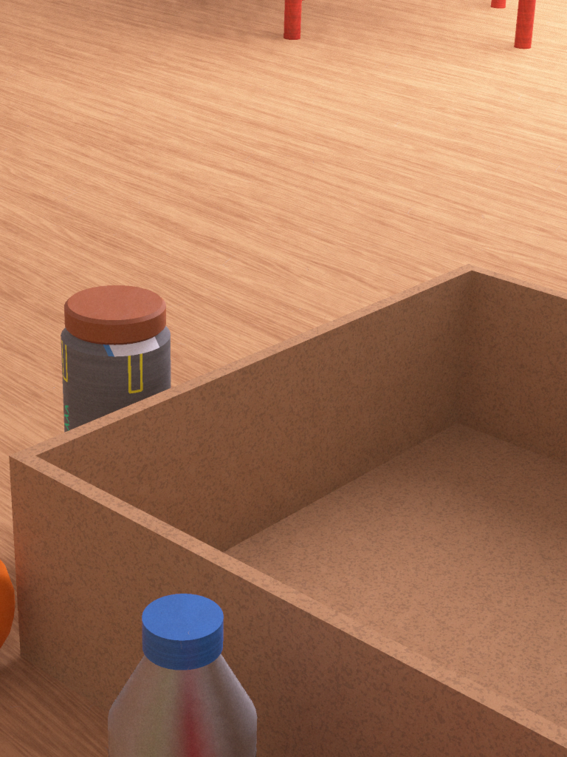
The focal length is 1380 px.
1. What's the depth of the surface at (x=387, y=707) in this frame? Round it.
0.56 m
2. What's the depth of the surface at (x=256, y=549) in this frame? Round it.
0.83 m
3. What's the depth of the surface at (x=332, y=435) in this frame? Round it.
0.88 m
